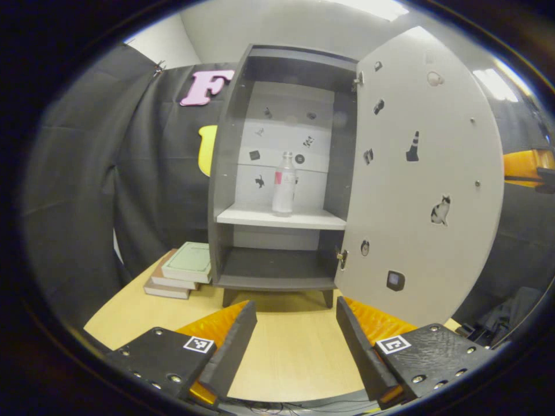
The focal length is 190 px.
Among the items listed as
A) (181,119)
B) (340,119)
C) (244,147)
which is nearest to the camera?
(340,119)

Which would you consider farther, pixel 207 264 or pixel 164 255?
pixel 164 255

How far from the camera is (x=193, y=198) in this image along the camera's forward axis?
0.914 meters

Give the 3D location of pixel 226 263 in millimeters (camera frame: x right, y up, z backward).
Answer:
(-183, -220, -614)

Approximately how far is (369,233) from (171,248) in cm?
101.4

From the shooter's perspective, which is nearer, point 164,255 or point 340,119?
point 340,119

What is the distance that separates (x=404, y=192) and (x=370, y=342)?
296mm

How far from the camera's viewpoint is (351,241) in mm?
458

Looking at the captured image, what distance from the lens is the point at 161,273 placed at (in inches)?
21.83

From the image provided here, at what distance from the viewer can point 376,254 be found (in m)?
0.344

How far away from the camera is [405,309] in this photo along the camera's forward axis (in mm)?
216

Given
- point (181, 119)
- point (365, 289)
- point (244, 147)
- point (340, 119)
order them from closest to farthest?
point (365, 289) < point (340, 119) < point (244, 147) < point (181, 119)

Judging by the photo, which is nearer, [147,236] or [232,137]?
[232,137]

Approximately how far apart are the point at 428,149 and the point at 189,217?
1.027m

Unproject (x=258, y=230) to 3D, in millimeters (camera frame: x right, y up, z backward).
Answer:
(-79, -105, -763)

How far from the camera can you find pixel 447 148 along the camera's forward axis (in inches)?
6.56

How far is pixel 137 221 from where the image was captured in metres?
0.855

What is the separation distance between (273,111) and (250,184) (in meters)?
0.381

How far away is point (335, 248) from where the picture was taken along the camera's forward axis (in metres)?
0.576

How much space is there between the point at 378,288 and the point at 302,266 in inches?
13.82

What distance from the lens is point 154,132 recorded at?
827mm

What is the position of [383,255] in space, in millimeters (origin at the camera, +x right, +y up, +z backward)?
(213, -111, -321)

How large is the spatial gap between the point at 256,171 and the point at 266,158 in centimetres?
7.3
